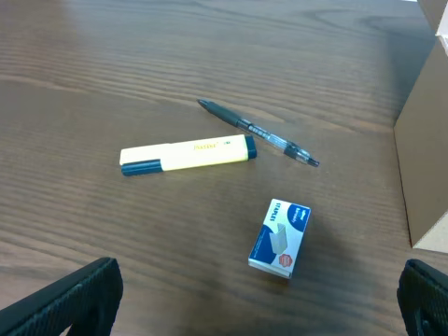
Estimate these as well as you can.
### If you swept your gaze across the photo from one side edge to the other, which edge, right or left, should you start from to reach the dark blue cap at (145, 167) as late as possible?
(A) left
(B) right
(B)

### Which vertical rule-of-thirds line is the dark blue cap at (145, 167) farther from: right or left?
(A) right
(B) left
(A)

